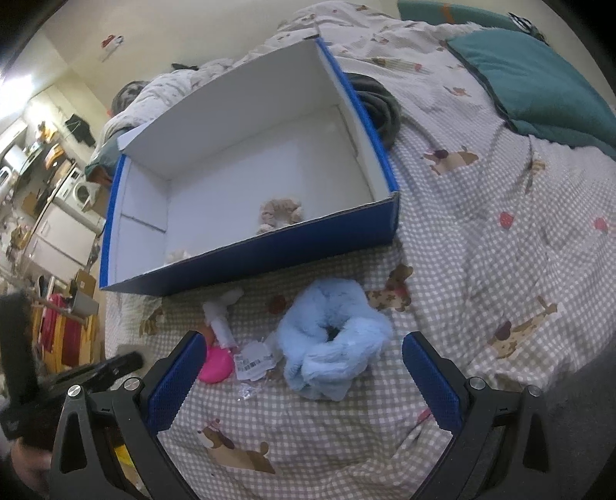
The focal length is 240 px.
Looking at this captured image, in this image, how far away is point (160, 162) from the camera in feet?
1.034

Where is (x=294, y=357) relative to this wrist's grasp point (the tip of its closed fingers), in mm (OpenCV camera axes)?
(-9, 27, 28)

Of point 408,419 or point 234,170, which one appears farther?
point 234,170

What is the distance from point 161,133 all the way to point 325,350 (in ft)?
1.170

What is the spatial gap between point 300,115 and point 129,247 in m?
0.311

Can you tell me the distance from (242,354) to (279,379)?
0.046m

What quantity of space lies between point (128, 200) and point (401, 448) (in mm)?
435

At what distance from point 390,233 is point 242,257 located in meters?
0.127

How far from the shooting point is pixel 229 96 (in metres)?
0.237

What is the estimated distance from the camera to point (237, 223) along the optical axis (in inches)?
11.61

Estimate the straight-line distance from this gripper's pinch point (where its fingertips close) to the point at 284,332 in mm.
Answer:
47

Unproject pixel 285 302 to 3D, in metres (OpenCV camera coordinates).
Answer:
(-0.021, 0.037, 0.244)

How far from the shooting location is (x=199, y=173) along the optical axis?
0.343m

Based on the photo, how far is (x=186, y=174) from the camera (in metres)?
0.356

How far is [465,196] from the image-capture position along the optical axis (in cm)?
21.7

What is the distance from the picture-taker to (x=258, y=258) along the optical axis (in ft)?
0.641

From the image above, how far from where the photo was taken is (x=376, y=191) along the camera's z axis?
21.1 centimetres

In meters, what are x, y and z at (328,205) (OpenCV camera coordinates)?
(0.025, -0.068, 0.259)

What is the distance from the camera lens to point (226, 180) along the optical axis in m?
0.318

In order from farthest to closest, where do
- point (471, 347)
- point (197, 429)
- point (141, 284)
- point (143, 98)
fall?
point (143, 98)
point (141, 284)
point (197, 429)
point (471, 347)

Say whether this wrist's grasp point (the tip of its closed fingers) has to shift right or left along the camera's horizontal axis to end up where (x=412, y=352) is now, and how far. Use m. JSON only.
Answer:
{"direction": "right", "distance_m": 0.047}

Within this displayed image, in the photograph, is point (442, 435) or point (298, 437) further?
point (298, 437)

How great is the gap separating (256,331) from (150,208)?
273 millimetres

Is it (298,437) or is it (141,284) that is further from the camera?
(141,284)

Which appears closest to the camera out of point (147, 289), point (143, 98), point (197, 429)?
point (197, 429)

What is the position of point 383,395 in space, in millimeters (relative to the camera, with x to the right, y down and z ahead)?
(55, 93, 146)

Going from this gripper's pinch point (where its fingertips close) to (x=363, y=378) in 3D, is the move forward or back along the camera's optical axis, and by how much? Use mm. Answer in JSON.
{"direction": "forward", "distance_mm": 27}
